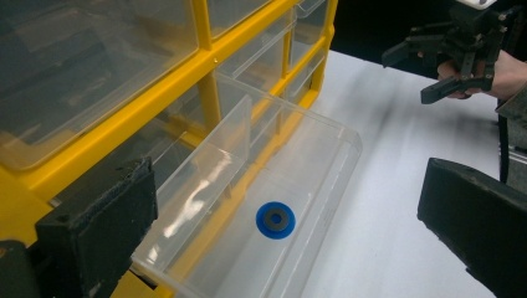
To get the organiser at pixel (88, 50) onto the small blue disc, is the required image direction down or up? down
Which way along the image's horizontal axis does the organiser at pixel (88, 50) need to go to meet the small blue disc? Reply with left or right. right
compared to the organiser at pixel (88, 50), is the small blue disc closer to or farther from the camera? farther
